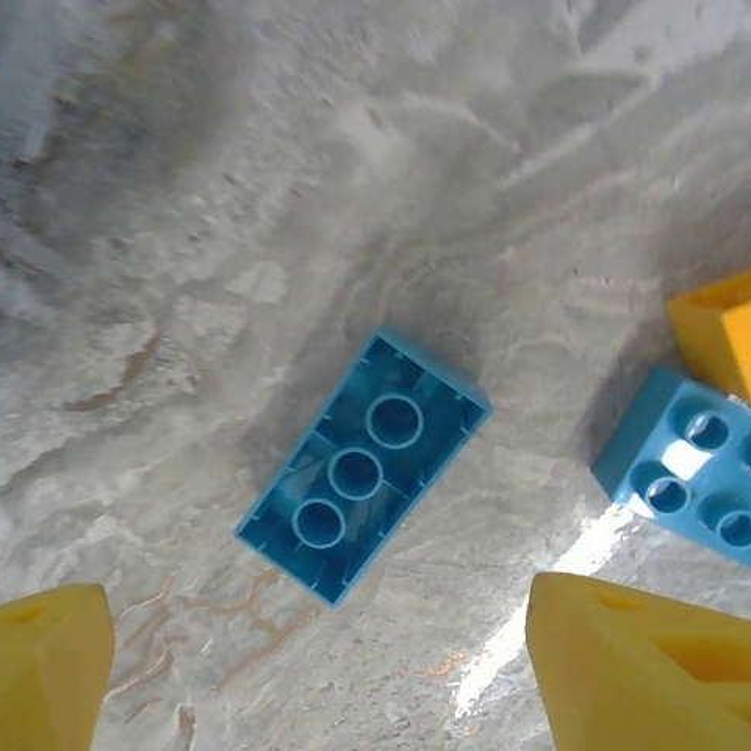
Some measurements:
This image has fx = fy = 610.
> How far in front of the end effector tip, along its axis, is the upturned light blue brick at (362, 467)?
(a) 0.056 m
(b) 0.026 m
a
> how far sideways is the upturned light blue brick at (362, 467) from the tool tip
right 0.011 m
